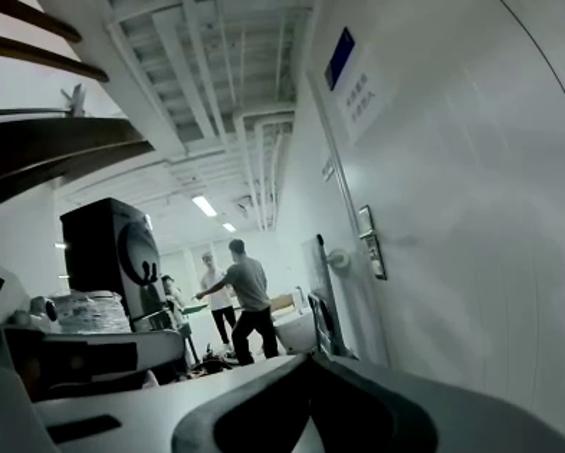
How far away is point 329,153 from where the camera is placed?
1.157 meters

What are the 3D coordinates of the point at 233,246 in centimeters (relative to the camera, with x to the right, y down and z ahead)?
(-53.4, 21.4, 235.7)

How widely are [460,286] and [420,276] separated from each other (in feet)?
0.529

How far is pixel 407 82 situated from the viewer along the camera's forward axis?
48.3cm

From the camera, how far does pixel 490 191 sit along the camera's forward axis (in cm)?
32.7

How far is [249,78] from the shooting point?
61.45 inches

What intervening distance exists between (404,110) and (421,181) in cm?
21.3

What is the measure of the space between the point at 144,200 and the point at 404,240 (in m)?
3.482

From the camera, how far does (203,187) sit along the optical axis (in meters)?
3.249

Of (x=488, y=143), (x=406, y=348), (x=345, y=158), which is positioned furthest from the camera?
(x=345, y=158)

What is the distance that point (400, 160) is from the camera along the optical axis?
596mm

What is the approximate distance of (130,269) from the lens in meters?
1.284

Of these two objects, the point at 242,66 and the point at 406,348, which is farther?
the point at 242,66

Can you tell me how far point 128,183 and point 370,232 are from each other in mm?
2969

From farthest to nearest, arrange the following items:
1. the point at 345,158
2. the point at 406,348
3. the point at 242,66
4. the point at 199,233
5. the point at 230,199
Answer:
the point at 199,233 > the point at 230,199 > the point at 242,66 > the point at 345,158 > the point at 406,348

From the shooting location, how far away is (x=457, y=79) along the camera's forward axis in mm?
337

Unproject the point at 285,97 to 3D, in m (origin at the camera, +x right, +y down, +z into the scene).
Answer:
(0.002, -1.069, 1.686)

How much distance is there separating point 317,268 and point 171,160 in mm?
1872

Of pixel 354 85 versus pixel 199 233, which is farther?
pixel 199 233

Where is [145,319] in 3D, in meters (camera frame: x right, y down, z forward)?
(-0.974, 0.624, 1.339)

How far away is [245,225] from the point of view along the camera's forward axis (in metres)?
4.324

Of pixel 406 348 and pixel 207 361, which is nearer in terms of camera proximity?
pixel 406 348

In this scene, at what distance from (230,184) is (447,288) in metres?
3.221
